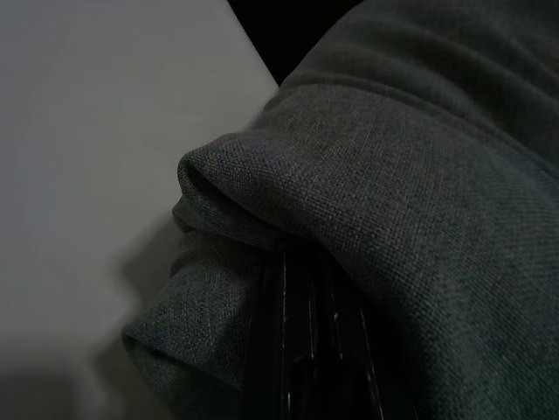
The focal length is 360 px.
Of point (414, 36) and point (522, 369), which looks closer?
point (522, 369)

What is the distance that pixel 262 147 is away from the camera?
8.7 cm

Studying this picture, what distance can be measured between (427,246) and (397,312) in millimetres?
14

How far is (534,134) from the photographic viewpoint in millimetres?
105

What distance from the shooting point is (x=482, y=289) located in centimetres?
6.6

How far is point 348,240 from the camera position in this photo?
68 mm

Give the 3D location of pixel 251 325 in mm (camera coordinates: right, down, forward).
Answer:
(-8, 25, 76)

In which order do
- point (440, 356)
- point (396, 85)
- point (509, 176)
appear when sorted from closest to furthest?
point (440, 356)
point (509, 176)
point (396, 85)

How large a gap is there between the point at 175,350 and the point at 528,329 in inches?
3.06

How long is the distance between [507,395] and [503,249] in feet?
0.087

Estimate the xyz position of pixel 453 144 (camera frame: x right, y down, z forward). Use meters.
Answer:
(0.041, -0.016, 0.088)

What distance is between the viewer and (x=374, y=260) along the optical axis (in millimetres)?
66

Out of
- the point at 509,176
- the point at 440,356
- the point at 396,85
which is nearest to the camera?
the point at 440,356

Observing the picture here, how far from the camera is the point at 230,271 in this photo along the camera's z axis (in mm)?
98

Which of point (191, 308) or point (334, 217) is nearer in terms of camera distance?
point (334, 217)

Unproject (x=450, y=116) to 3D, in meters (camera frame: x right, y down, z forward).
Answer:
(0.049, -0.027, 0.107)

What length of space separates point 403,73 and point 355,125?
0.044m

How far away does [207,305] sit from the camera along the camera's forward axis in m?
0.091

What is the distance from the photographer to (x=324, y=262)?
0.251 feet

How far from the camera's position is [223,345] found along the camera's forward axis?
0.087m

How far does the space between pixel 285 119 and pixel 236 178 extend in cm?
2.9

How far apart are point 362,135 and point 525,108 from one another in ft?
0.182

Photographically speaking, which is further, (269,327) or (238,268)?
(238,268)
